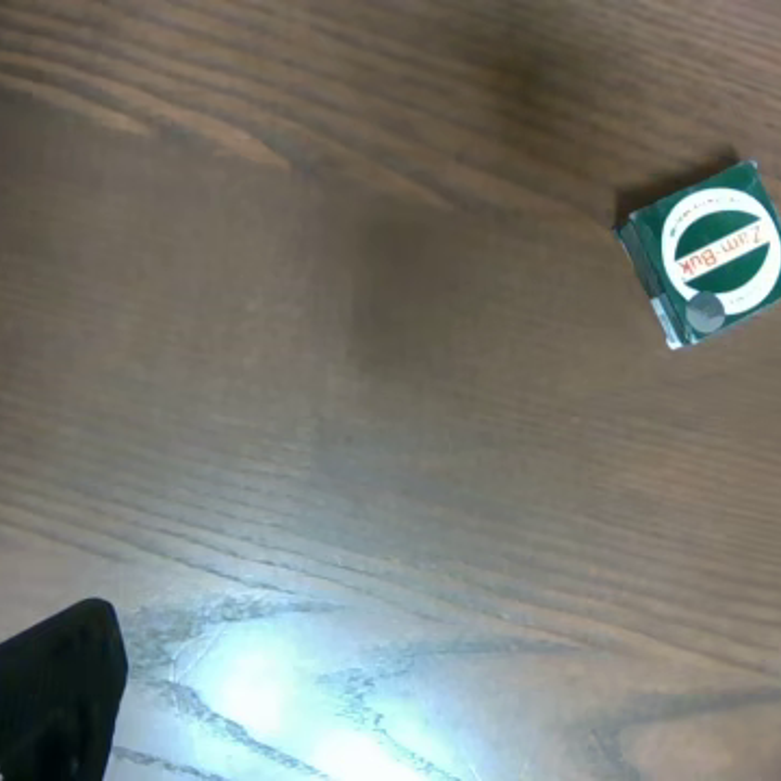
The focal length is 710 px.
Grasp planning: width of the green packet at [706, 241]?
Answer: about 6.5 cm
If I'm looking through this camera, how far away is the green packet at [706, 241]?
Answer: about 30.6 cm
